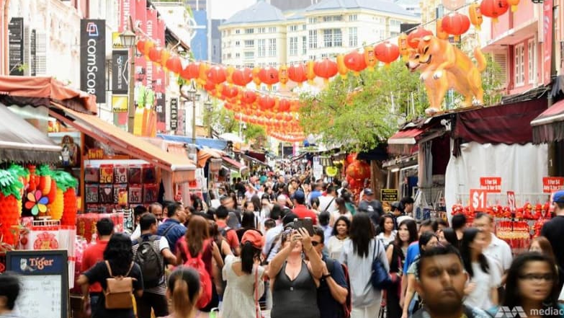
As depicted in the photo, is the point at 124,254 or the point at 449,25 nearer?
the point at 124,254

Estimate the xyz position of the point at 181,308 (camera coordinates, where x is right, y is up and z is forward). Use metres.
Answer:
(-0.66, -0.99, 6.80)

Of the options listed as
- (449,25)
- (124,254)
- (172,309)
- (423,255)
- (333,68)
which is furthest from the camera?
(333,68)

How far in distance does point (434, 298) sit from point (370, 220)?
619cm

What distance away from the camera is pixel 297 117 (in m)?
57.6

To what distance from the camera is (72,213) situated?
1613 centimetres

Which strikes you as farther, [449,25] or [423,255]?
[449,25]

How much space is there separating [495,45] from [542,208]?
2602cm

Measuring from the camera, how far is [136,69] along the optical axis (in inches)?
1598

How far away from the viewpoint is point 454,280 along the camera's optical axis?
213 inches

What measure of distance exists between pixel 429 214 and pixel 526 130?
368cm

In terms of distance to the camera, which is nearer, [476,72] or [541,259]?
[541,259]

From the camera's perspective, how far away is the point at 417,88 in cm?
3747

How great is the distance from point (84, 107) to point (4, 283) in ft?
37.4

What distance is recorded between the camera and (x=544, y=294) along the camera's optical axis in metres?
5.82

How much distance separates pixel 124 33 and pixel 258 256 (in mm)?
13333

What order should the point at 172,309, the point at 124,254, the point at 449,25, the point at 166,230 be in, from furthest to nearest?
the point at 449,25
the point at 166,230
the point at 124,254
the point at 172,309

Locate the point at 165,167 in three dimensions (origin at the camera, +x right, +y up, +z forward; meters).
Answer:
(-2.22, -0.16, 19.60)

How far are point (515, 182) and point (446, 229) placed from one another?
6.78 metres

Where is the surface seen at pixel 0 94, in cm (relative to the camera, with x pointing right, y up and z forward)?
(-412, 95, 1511)

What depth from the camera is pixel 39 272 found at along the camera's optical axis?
423 inches

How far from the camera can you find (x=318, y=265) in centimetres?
935

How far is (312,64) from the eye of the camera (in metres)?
26.1
